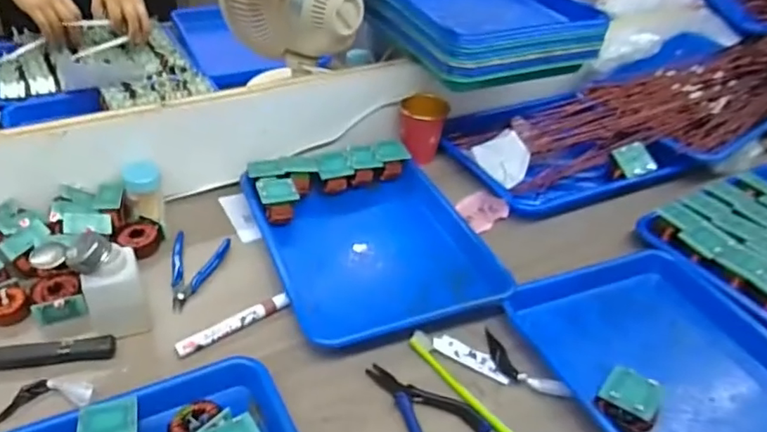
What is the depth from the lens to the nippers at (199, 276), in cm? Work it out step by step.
Opposite edges: (178, 233), (178, 311)
True span across the line of sight ≈ 9.1 cm
Span in pixels = 311 − 233 = 78 px
Focal length ≈ 560 px
Distance from the camera = focal length × true span / span in pixels = 560 × 9.1 / 78 = 65.3 cm
